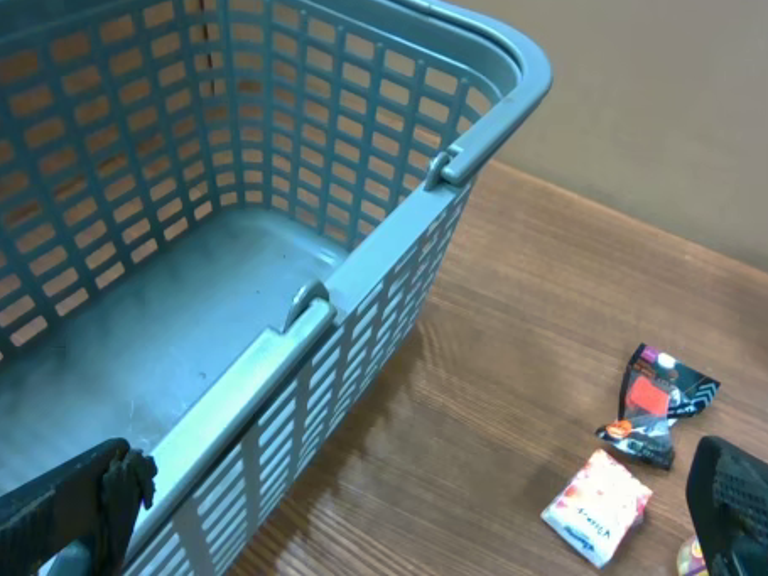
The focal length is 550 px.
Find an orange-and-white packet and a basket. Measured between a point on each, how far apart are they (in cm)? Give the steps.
Orange-and-white packet: at (593, 514), depth ≈ 40.3 cm
Basket: at (184, 144), depth ≈ 47.9 cm
Difference across the image ≈ 44.4 cm
Depth difference = 47.9 - 40.3 = 7.6 cm
Total distance = sqrt(difference across the image^2 + depth difference^2) = sqrt(44.4^2 + 7.6^2) = 45.0 cm
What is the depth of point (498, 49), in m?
0.351
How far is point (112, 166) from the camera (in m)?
0.424
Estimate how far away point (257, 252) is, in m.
0.528
